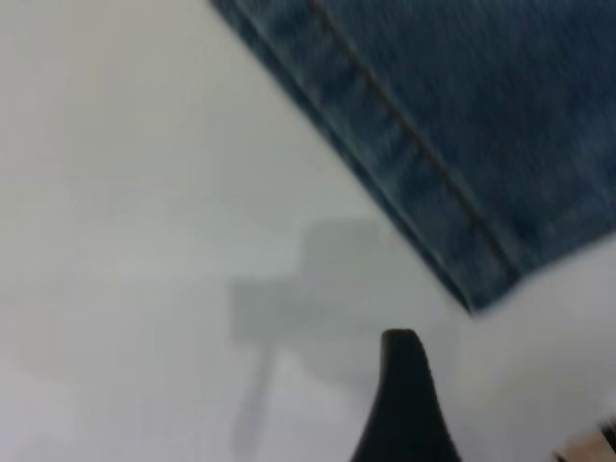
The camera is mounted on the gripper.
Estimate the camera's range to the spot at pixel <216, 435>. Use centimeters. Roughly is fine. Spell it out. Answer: Twenty-one centimetres
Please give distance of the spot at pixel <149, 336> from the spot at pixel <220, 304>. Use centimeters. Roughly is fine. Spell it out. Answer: Three centimetres
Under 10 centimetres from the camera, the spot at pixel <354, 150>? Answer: No
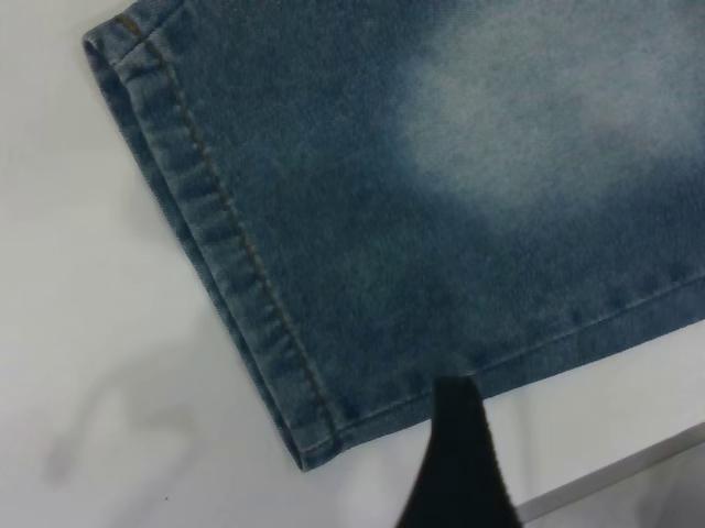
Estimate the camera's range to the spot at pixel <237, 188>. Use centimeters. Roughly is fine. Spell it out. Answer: Twenty-four centimetres
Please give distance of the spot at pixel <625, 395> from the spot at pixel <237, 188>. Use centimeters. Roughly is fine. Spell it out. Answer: Seventeen centimetres
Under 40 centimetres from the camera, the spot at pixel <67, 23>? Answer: Yes
